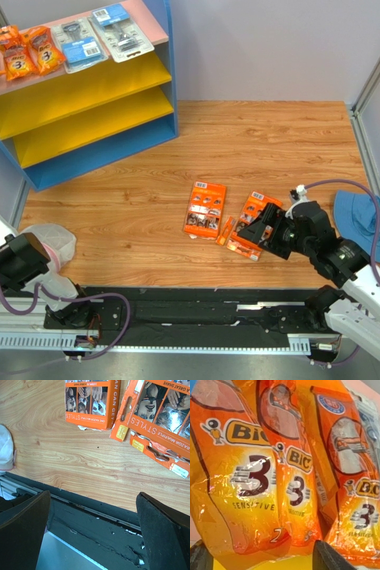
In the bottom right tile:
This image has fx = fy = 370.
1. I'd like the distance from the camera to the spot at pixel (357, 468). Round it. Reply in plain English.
Depth: 28 cm.
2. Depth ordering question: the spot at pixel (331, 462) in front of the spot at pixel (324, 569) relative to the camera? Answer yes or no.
no
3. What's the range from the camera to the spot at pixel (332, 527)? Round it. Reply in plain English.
About 26 cm.
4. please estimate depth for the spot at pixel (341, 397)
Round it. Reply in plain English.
Depth: 32 cm.
